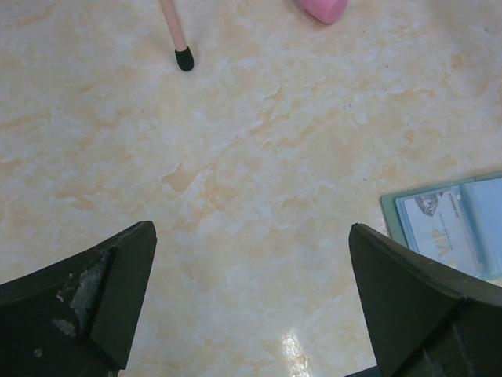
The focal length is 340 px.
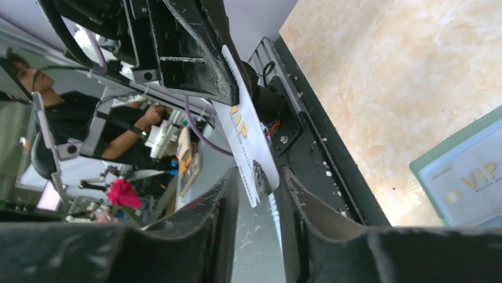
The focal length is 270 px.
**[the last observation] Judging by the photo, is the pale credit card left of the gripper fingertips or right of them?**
right

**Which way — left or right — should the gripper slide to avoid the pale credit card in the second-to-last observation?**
left

